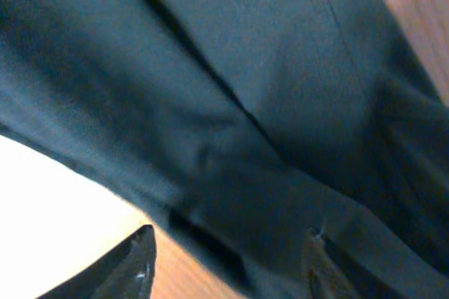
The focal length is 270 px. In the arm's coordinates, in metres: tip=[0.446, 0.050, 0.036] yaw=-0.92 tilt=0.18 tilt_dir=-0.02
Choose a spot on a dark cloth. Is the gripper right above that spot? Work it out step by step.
Dark cloth: at (249, 112)
Where the gripper would land: (221, 200)
Gap right in the image ≈ 0.014 m
Gap up in the image ≈ 0.041 m
Image right, in the arm's axes = (cos(yaw), sin(yaw)) = (cos(-0.92), sin(-0.92)) = (0.606, -0.796)
Image up, in the arm's axes = (-sin(yaw), cos(yaw)) = (0.796, 0.606)
Move = gap right × image right + gap up × image up = 0.014 × (0.606, -0.796) + 0.041 × (0.796, 0.606) = (0.041, 0.014) m
New position = tip + move = (0.446, 0.050) + (0.041, 0.014) = (0.487, 0.064) m
Distance to move = √(0.041² + 0.014²) = 0.043 m
Lined up (within 0.02 m)? 0.043 ≥ 0.02, so no
